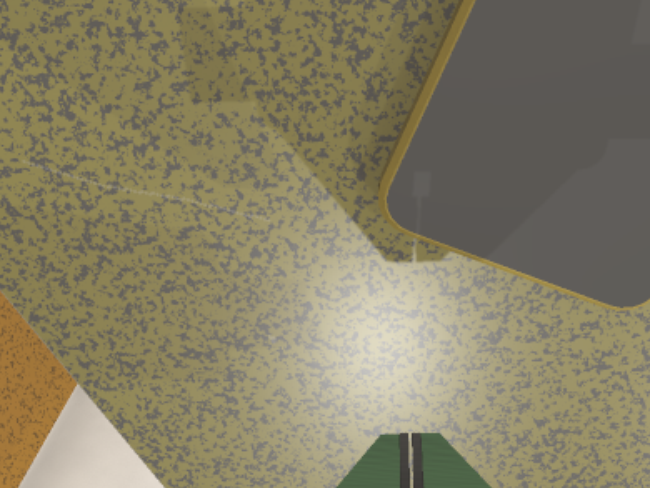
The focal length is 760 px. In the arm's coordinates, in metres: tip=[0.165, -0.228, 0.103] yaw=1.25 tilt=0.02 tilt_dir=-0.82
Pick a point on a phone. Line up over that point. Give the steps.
Phone: pixel (647, 24)
Going straight down, the gripper lands at: (408, 343)
Gap right in the picture ~ 0.049 m
Gap up in the picture ~ 0.084 m
Picture right, in the arm's axes = (cos(yaw), sin(yaw)) = (cos(1.25), sin(1.25)) = (0.315, 0.949)
Picture up, in the arm's axes = (-sin(yaw), cos(yaw)) = (-0.949, 0.315)
Move = gap right * picture right + gap up * picture up = 0.049 * (0.315, 0.949) + 0.084 * (-0.949, 0.315) = (-0.064, 0.073) m
New position = tip + move = (0.165, -0.228) + (-0.064, 0.073) = (0.101, -0.155) m
Distance to move = sqrt((-0.064)**2 + 0.073**2) = 0.097 m
Lined up before moving (within 0.02 m)? 0.097 >= 0.02, so no
